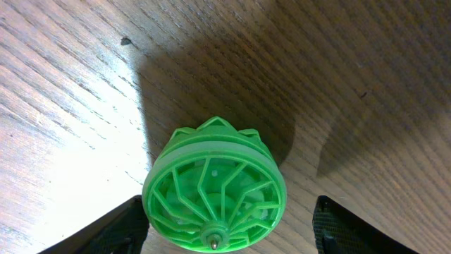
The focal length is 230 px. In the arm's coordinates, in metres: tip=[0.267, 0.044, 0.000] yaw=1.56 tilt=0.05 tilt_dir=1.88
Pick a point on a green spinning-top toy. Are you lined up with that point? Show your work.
Green spinning-top toy: at (214, 187)
Where the gripper would land: (224, 208)
Error right in the image ~ -0.003 m
Error up in the image ~ 0.020 m
Image right, in the arm's axes = (cos(yaw), sin(yaw)) = (cos(1.56), sin(1.56)) = (0.011, 1.000)
Image up, in the arm's axes = (-sin(yaw), cos(yaw)) = (-1.000, 0.011)
Move = error right * image right + error up * image up = -0.003 * (0.011, 1.000) + 0.020 * (-1.000, 0.011) = (-0.020, -0.003) m
Target = tip + move = (0.267, 0.044) + (-0.020, -0.003) = (0.247, 0.041) m
Distance to move = sqrt((-0.020)**2 + (-0.003)**2) = 0.02022 m
Lined up (within 0.02 m)? 0.02022 >= 0.02, so no
